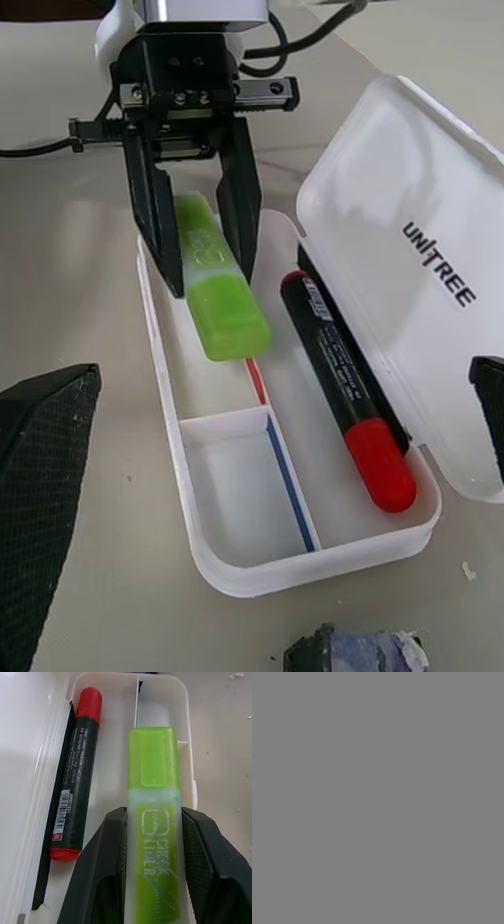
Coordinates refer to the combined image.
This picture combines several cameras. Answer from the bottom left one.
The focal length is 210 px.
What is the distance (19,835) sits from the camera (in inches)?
4.58

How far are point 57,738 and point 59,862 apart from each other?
0.08 meters

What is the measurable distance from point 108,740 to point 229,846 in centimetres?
11.5

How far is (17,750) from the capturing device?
0.401ft

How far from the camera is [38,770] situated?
13.1cm

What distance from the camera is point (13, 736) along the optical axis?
0.12 meters

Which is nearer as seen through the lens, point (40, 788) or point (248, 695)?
point (40, 788)

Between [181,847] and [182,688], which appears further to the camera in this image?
[182,688]

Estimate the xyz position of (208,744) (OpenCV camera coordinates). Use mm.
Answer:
(61, -40, 150)

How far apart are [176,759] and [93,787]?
0.201ft

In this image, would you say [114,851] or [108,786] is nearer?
[114,851]

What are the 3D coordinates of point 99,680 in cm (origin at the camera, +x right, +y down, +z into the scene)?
(-2.0, -9.0, 15.9)

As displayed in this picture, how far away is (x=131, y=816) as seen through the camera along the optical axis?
0.10 metres

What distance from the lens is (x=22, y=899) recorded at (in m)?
0.11

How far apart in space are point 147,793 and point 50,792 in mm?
64

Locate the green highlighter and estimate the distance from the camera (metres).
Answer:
(156, 845), 0.085 metres

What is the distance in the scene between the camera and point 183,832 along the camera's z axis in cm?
8.9

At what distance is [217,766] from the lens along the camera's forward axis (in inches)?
5.67
